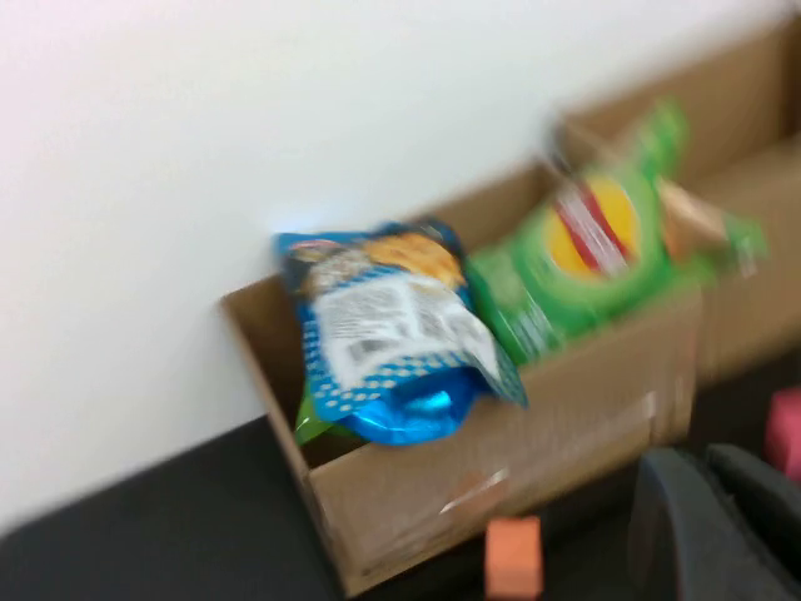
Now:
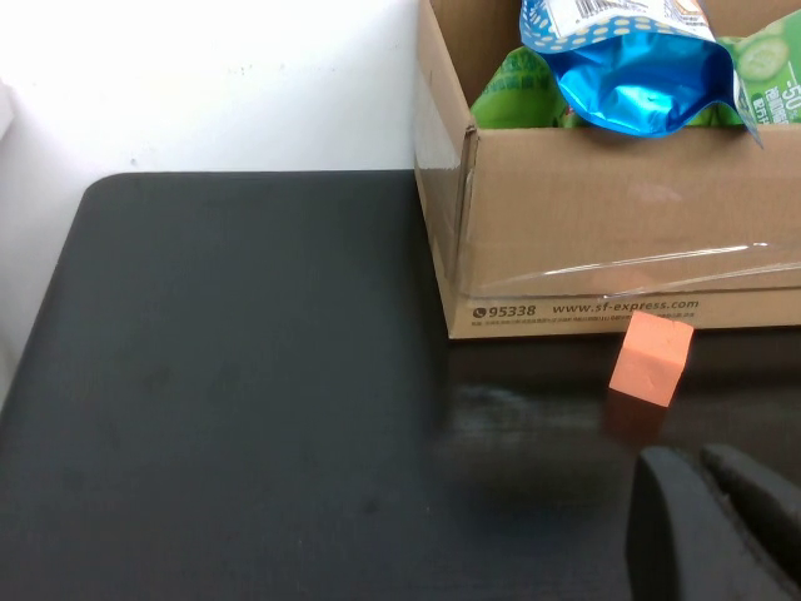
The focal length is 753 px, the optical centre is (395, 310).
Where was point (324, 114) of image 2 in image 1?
[176, 405]
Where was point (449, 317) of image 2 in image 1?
[343, 582]
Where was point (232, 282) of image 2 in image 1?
out of view
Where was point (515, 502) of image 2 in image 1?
out of view
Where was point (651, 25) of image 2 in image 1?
[408, 368]
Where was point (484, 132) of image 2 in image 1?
[317, 470]
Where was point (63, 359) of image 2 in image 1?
out of view
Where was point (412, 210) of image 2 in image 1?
[283, 461]
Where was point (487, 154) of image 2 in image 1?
[325, 484]
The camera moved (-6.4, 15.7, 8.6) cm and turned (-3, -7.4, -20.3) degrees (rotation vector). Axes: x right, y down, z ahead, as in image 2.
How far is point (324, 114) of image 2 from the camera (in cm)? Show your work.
Match in image 1: (176, 405)
Lens distortion: small
Corrected for the turn = (176, 405) rotated by (3, 7.4, 20.3) degrees = (265, 301)
Parallax in y = 301 - 114 = 187 px
Pixels from centre = 301 - 310 = -9 px
Depth = (focal length × move down - pixels from centre × move ahead) / parallax = (753 × 15.7 - (-9) × 8.6) / 187 = (11822.1 - (-77.4)) / 187 = 11899.5 / 187 = 63.6 cm
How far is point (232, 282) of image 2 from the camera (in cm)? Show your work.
Match in image 1: out of view, so can't triangulate
Depth by eye ≈ 54.6 cm
